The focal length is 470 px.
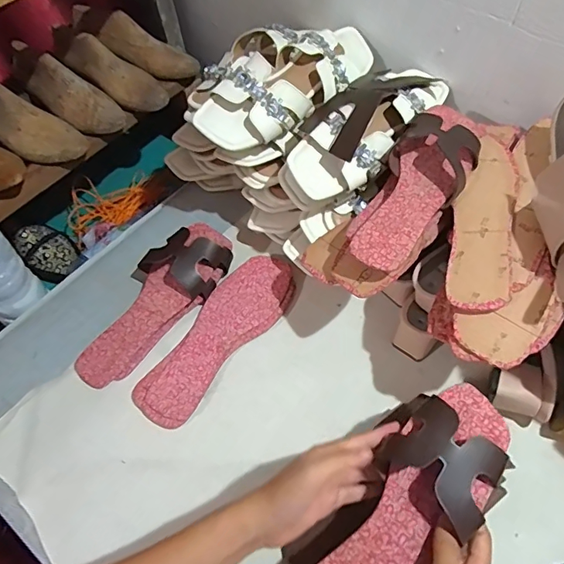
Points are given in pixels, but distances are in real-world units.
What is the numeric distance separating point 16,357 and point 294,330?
1.143 feet

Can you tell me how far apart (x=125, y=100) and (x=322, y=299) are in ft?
1.51

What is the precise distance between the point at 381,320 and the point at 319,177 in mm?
210

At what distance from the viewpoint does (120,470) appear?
1.769 feet

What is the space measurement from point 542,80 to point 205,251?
459 millimetres

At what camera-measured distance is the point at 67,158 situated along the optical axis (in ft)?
2.37

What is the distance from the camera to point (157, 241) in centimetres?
70.4

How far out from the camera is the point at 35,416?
0.58 metres

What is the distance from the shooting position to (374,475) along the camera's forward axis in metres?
0.44

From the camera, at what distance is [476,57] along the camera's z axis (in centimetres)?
55.6

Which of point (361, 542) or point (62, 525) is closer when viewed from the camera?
point (361, 542)

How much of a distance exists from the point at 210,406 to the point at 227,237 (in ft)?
0.83

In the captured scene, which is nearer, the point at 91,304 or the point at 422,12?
the point at 422,12

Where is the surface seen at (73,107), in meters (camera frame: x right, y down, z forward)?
(-0.326, -0.276, 0.757)

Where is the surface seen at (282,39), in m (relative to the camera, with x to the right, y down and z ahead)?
(0.001, -0.334, 0.634)

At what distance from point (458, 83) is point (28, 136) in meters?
0.63

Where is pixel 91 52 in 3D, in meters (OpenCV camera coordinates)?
(-0.304, -0.371, 0.765)

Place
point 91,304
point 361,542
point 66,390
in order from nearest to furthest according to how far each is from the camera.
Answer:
point 361,542, point 66,390, point 91,304

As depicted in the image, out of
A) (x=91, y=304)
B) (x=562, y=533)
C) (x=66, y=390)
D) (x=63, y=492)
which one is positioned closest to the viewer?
(x=562, y=533)

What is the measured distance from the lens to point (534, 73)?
0.52 m

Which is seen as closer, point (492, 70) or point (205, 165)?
point (492, 70)

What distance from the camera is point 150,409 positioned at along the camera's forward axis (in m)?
0.56

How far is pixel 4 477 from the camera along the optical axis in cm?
54.5
